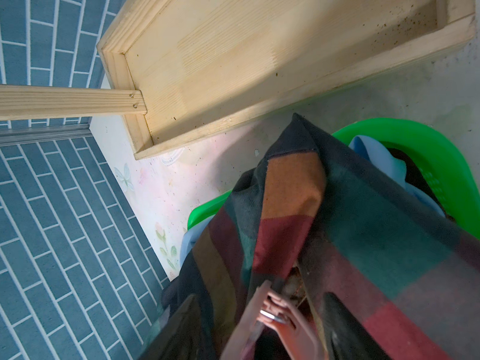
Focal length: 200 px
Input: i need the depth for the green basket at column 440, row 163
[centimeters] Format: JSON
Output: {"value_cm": 15.8}
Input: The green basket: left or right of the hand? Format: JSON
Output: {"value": "right"}
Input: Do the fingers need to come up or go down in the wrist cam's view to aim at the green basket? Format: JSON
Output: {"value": "up"}
